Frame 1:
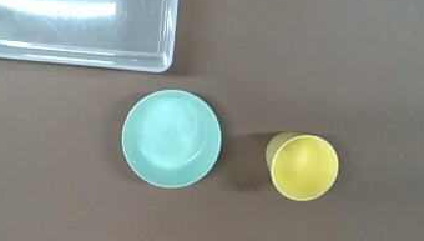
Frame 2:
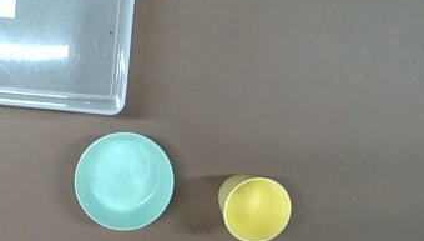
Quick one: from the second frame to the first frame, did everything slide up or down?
up

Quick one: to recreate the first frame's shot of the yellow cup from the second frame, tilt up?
no

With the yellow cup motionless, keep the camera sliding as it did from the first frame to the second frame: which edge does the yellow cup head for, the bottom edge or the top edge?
the bottom edge

